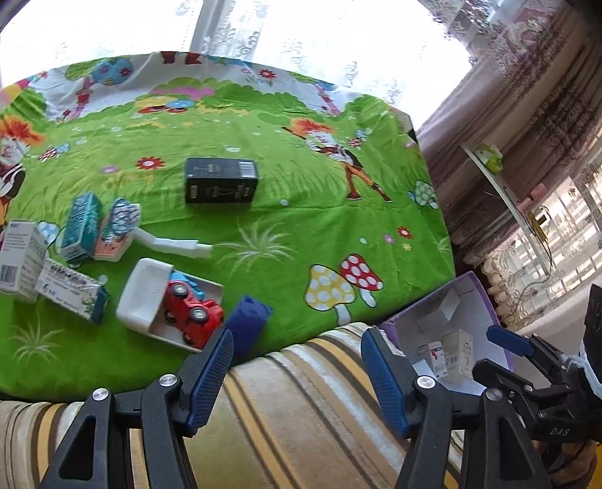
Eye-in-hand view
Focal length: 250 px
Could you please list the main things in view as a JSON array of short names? ["green cartoon cloth", "black box", "small cartons", "white tray", "red toy vehicle", "blue object", "white-handled object", "purple-edged box", "striped fabric", "curtains", "shelf", "robot grippers"]
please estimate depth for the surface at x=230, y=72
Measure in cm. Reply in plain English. I'd estimate 48.6 centimeters.
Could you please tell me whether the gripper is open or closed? The grippers are open.
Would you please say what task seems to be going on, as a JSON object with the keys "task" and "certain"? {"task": "possibly sorting or picking up small boxes and toys and placing them in a container", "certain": false}
